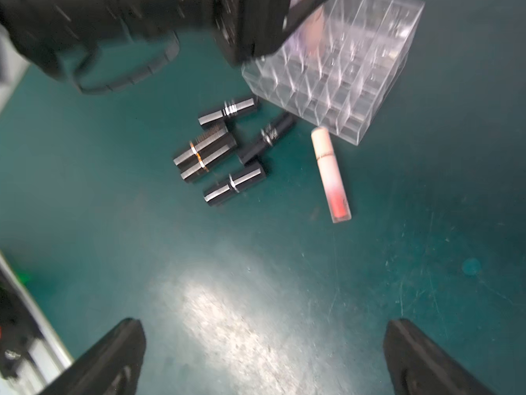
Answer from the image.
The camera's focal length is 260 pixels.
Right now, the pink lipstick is 19.8 centimetres from the gripper tips.
